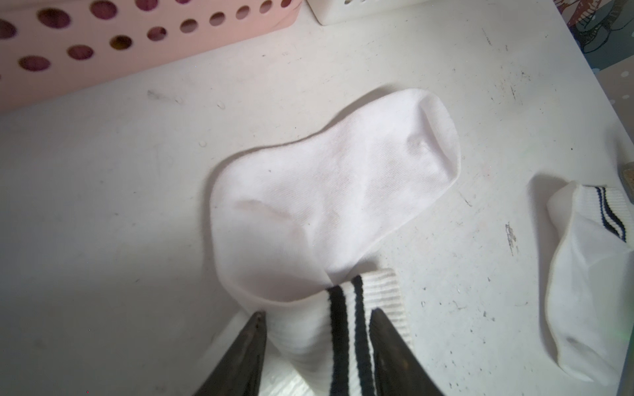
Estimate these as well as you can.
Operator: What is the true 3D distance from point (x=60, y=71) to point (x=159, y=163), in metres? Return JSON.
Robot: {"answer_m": 0.047}
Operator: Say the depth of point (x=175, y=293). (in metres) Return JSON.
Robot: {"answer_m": 0.104}
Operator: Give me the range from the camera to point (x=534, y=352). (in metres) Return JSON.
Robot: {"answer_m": 0.180}
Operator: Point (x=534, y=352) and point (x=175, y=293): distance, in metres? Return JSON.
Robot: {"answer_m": 0.266}
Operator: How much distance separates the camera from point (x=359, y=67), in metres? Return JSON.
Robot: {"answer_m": 0.171}
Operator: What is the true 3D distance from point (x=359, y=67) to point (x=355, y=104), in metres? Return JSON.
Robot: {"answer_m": 0.031}
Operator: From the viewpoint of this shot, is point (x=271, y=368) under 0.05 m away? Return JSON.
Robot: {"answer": false}
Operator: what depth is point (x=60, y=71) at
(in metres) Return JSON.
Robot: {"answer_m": 0.092}
